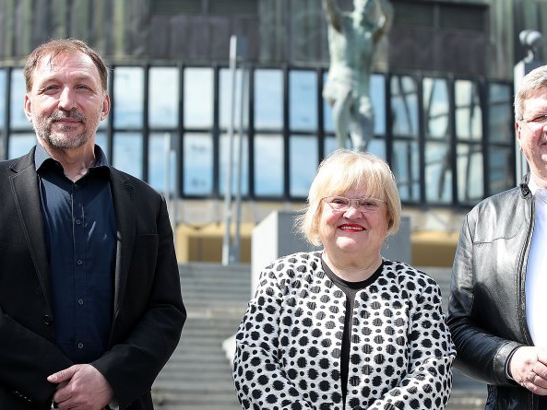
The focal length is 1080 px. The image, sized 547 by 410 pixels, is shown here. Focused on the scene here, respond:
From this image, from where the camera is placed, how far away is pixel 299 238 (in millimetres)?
10049

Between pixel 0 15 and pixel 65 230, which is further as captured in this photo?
pixel 0 15

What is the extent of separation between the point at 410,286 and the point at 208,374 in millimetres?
7825

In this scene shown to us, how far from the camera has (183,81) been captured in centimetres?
2987

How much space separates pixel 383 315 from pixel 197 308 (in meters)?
10.5

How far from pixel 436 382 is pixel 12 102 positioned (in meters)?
28.0

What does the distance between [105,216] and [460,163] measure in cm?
2752

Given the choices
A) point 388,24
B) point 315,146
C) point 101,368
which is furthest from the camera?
point 315,146

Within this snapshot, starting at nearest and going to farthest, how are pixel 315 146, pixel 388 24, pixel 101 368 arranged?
pixel 101 368 → pixel 388 24 → pixel 315 146

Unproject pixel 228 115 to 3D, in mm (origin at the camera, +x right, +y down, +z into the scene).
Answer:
(-1241, -2460, 29691)

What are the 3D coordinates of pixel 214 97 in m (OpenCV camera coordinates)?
(-1.63, -2.98, 29.79)

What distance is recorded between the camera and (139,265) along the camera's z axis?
143 inches

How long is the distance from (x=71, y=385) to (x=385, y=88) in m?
27.5

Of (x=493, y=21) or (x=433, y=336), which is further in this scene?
(x=493, y=21)

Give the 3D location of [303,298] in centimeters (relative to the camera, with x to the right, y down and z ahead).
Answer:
(10, 32, 366)

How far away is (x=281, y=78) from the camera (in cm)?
2999

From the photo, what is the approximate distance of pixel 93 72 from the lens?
3754 millimetres

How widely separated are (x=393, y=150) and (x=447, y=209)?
2242mm

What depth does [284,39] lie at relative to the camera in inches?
1183

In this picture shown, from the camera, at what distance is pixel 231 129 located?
918 inches

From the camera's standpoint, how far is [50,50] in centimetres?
374

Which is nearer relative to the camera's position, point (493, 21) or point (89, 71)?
point (89, 71)

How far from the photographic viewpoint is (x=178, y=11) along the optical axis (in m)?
30.1
